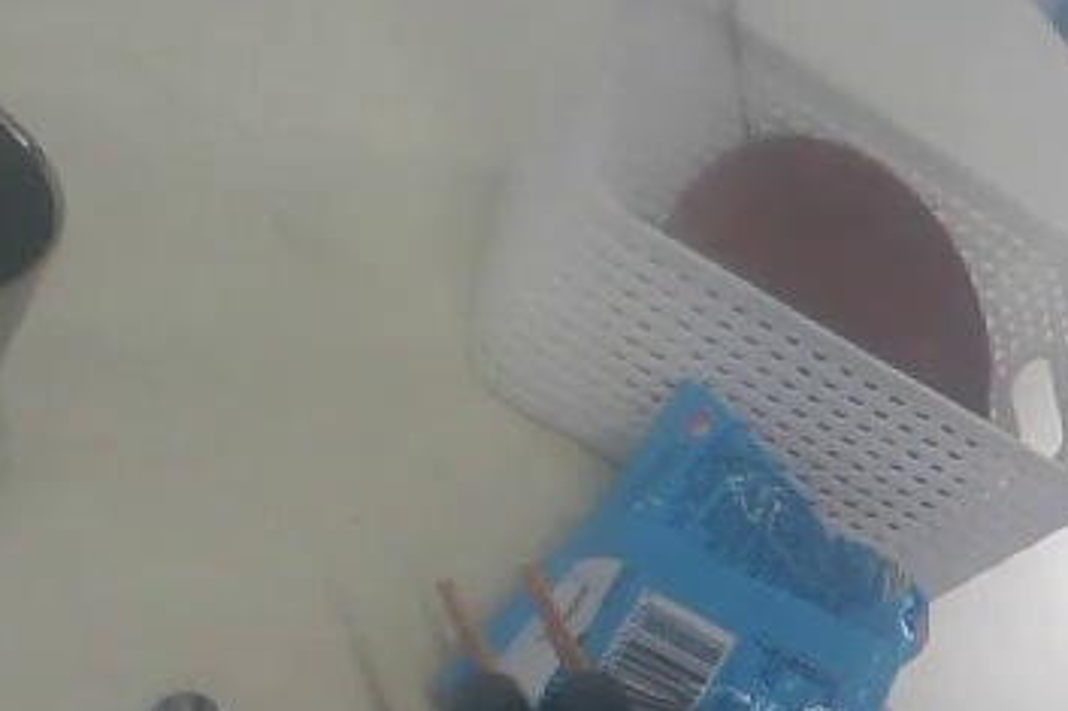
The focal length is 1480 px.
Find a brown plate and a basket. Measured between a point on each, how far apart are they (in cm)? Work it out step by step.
Brown plate: at (791, 210), depth ≈ 55.1 cm
Basket: at (597, 313), depth ≈ 44.6 cm
Difference in the image plane ≈ 8.8 cm
Depth difference = 55.1 - 44.6 = 10.5 cm
Straight-line distance = √(difference in the image plane² + depth difference²) = √(8.8² + 10.5²) = 13.7 cm
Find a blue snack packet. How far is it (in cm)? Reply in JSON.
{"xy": [757, 633], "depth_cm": 38.7}
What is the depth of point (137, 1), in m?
0.52
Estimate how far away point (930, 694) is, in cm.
50.7
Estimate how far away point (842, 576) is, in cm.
40.2
